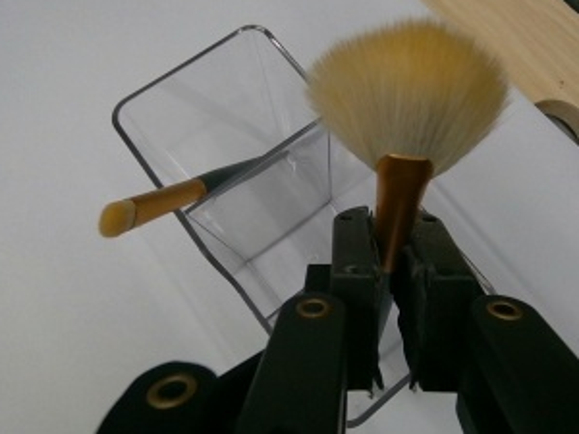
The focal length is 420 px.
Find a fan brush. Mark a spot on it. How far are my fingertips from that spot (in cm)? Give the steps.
Where the fingertips would meet: pixel (374, 234), depth: about 11.2 cm
Fan brush: pixel (408, 83), depth: about 7.5 cm
Forward = object depth - fingertip depth = 7.5 - 11.2 = -3.7 cm
Right of the fingertips: about 0.3 cm
Down from the fingertips: about -2.9 cm
Straight-line distance = sqrt(forward^2 + right^2 + down^2) = sqrt((-3.7)^2 + 0.3^2 + (-2.9)^2) = 4.7 cm
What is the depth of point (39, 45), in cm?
26.9
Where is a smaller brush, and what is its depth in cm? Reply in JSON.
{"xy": [130, 213], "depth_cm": 10.1}
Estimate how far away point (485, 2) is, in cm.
30.8
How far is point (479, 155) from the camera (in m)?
0.249
